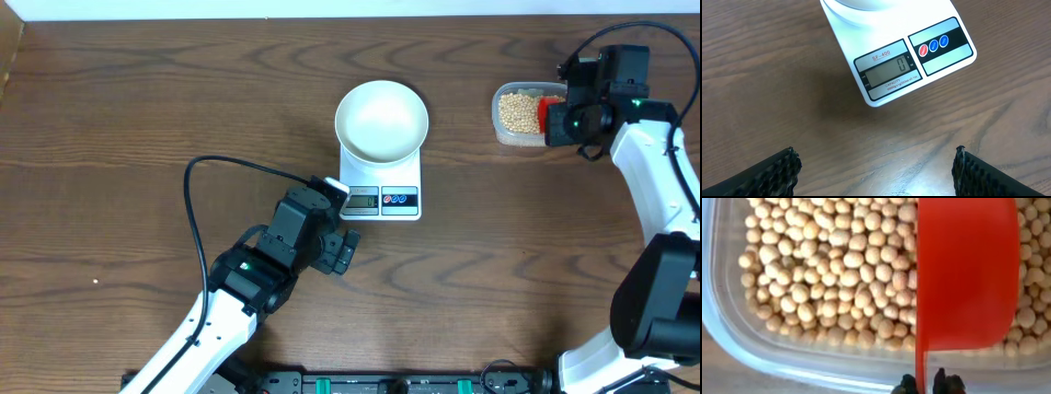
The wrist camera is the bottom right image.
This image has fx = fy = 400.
[INFO] the spot at pixel (x=808, y=241) depth: 162 mm
[INFO] Euclidean the spot at pixel (x=914, y=266)–the spot at pixel (x=771, y=372): 67 mm
[INFO] the spot at pixel (x=783, y=337) depth: 159 mm
[INFO] the spot at pixel (x=735, y=253) camera range: 160 mm
[INFO] line length the spot at pixel (x=750, y=250) to the spot at pixel (x=735, y=253): 6 mm
[INFO] the spot at pixel (x=1007, y=380) z distance from camera: 144 mm
[INFO] real distance the spot at pixel (x=783, y=337) to the spot at pixel (x=808, y=241): 39 mm
[INFO] the spot at pixel (x=750, y=250) distance to camera: 163 mm
